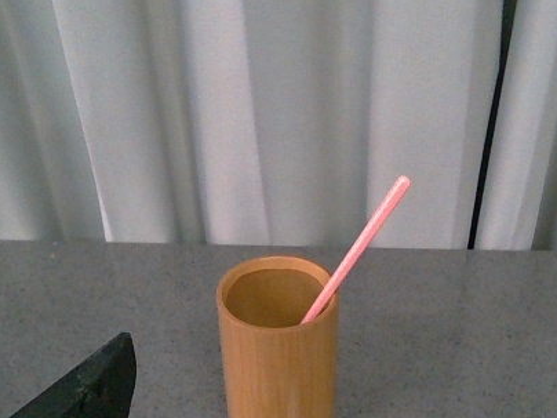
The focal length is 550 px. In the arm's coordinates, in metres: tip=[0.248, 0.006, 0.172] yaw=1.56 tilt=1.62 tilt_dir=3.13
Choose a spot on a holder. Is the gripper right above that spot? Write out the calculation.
Holder: pixel (276, 362)
Where the gripper would land: below the image
Gap right in the image: about -0.030 m
Gap up in the image: about 0.183 m
Image right, in the arm's axes = (cos(yaw), sin(yaw)) = (cos(1.56), sin(1.56)) = (0.011, 1.000)
Image up, in the arm's axes = (-sin(yaw), cos(yaw)) = (-1.000, 0.011)
Move = gap right * image right + gap up * image up = -0.030 * (0.011, 1.000) + 0.183 * (-1.000, 0.011) = (-0.183, -0.028) m
Target = tip + move = (0.248, 0.006) + (-0.183, -0.028) = (0.065, -0.022) m
Length of the move = sqrt((-0.183)^2 + (-0.028)^2) = 0.185 m
Lined up (within 0.02 m)? 0.185 >= 0.02, so no
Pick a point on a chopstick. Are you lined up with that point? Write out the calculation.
Chopstick: pixel (357, 247)
Where the gripper would land: below the image
Gap right in the image: about 0.021 m
Gap up in the image: about 0.214 m
Image right, in the arm's axes = (cos(yaw), sin(yaw)) = (cos(1.56), sin(1.56)) = (0.011, 1.000)
Image up, in the arm's axes = (-sin(yaw), cos(yaw)) = (-1.000, 0.011)
Move = gap right * image right + gap up * image up = 0.021 * (0.011, 1.000) + 0.214 * (-1.000, 0.011) = (-0.214, 0.023) m
Target = tip + move = (0.248, 0.006) + (-0.214, 0.023) = (0.034, 0.029) m
Length of the move = sqrt((-0.214)^2 + 0.023^2) = 0.215 m
Lined up (within 0.02 m)? 0.215 >= 0.02, so no
